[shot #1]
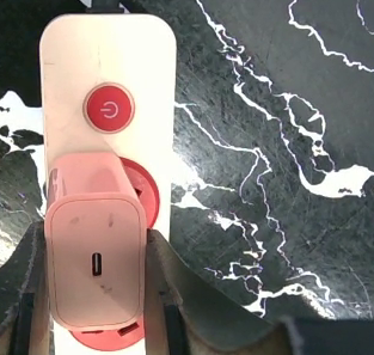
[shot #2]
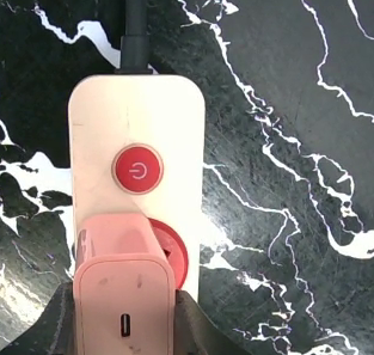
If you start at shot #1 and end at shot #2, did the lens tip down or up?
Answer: up
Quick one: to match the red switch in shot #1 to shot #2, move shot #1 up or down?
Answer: down
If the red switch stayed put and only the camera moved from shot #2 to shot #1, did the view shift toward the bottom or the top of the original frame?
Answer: the bottom
